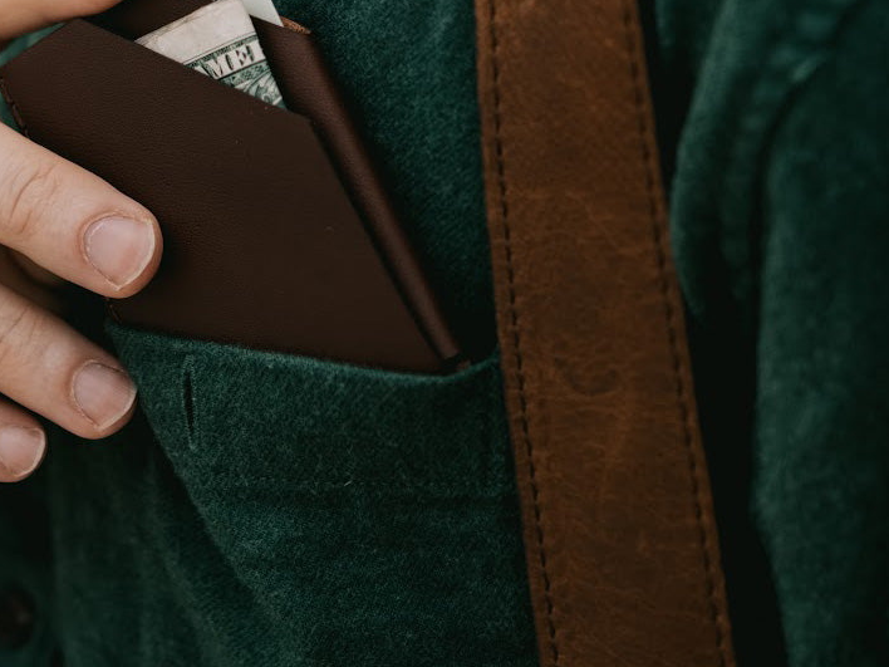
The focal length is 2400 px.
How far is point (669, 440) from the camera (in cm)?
36.5
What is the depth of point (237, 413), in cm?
39.9
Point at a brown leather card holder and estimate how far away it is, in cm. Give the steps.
Position in the image: (237, 191)
Opposite edges: (52, 32), (453, 367)
Apparent span = √((453 − 52)² + (367 − 32)²) = 523 px
True span ≈ 8.7 cm
Depth = focal length × true span / apparent span = 2400 × 8.7 / 523 = 39.9 cm
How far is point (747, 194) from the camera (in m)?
0.348
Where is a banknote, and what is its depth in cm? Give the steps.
Position in the image: (220, 47)
Opposite edges: (163, 25), (284, 103)
Apparent span = √((284 − 163)² + (103 − 25)²) = 144 px
True span ≈ 2.4 cm
Depth = focal length × true span / apparent span = 2400 × 2.4 / 144 = 40.0 cm
